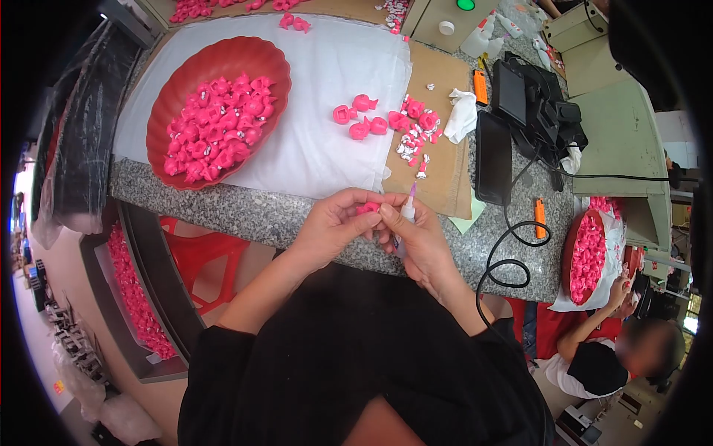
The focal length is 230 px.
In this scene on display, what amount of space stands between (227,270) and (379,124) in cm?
89.7

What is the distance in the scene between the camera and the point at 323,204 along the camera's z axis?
0.25 meters

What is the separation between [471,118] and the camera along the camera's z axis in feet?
0.97

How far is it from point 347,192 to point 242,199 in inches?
6.33

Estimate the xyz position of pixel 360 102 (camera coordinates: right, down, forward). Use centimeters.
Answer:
(-0.1, -18.8, 26.8)

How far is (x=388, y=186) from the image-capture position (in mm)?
309

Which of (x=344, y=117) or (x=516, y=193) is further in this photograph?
(x=516, y=193)

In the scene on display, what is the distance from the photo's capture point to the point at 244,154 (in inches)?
9.86

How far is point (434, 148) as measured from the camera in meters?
0.31

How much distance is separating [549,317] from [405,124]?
31.22 inches

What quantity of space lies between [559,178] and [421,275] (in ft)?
1.30

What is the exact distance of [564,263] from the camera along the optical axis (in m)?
0.37

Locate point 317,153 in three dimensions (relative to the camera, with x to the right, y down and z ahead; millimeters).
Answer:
(-58, -118, 284)

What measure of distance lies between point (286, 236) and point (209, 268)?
853 mm

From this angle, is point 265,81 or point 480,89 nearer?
point 265,81

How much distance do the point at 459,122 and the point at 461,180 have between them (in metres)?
0.09

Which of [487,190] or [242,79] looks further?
[487,190]

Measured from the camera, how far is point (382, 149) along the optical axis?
294 millimetres

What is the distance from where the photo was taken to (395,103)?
0.933 ft

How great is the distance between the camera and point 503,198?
0.33 meters

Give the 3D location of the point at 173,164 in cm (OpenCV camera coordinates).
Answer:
(-27.0, -11.2, 23.0)
